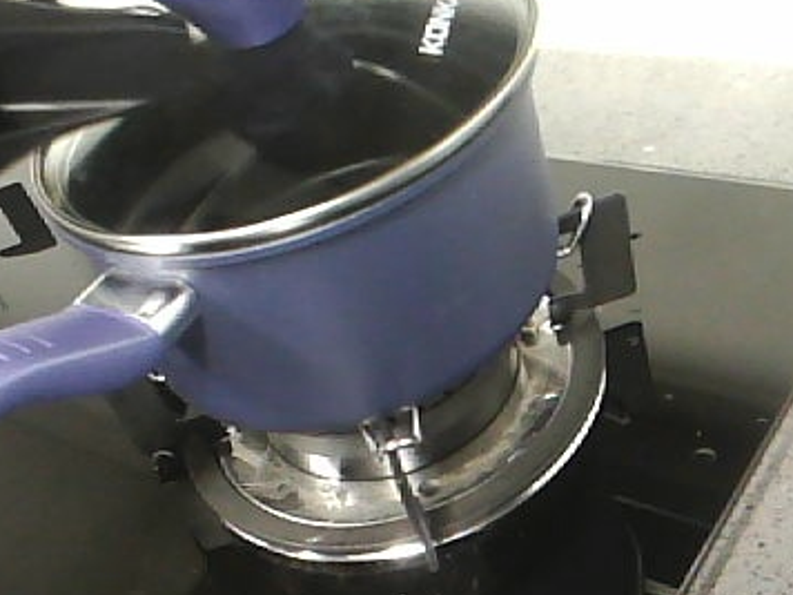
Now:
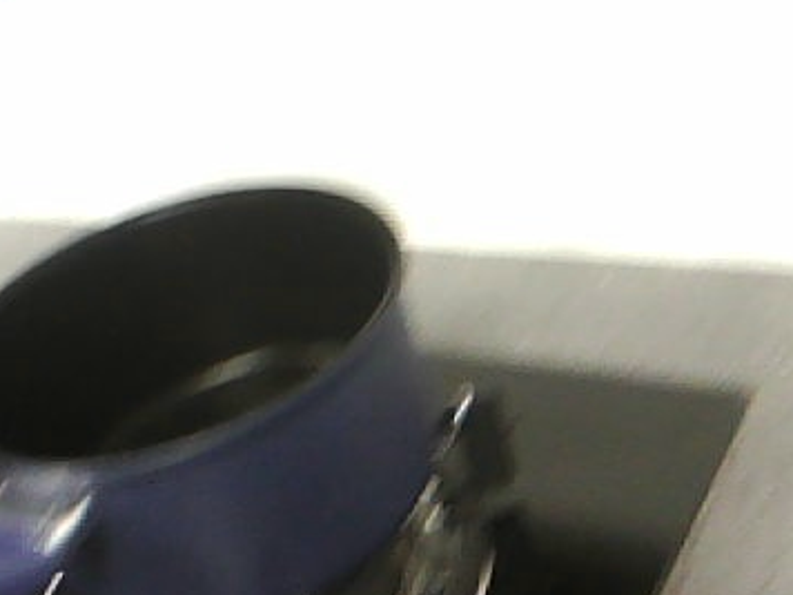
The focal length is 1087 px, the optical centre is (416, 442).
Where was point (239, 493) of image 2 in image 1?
[349, 286]
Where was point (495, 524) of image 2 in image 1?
[607, 339]
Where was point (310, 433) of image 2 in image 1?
[425, 225]
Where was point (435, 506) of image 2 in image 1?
[548, 320]
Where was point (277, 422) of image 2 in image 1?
[391, 210]
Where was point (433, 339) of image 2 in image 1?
[547, 144]
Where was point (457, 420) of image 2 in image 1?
[575, 230]
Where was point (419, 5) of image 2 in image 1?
out of view
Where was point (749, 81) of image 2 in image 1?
out of view
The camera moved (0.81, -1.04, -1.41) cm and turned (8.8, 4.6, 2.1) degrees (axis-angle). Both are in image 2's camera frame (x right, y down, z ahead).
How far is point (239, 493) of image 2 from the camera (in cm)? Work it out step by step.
In image 1: (349, 286)
Lens distortion: small
With the camera's turn undone = (349, 286) rotated by (-8.8, -4.6, -2.1) degrees = (259, 458)
Shift in y = 458 − 493 = -35 px
Pixels from centre = 458 − 442 = 16 px
Depth = (focal length × move down − pixels from centre × move ahead) / shift = (1087 × (-1.04) − 16 × (-1.41)) / (-35) = (-1130.48 − (-22.56)) / (-35) = -1107.92 / (-35) = 31.7 cm
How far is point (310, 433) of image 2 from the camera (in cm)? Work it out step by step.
In image 1: (425, 225)
Lens distortion: small
With the camera's turn undone = (425, 225) rotated by (-8.8, -4.6, -2.1) degrees = (333, 396)
Shift in y = 396 − 433 = -37 px
Pixels from centre = 396 − 442 = -46 px
Depth = (focal length × move down − pixels from centre × move ahead) / shift = (1087 × (-1.04) − (-46) × (-1.41)) / (-37) = (-1130.48 − 64.86) / (-37) = -1195.34 / (-37) = 32.3 cm
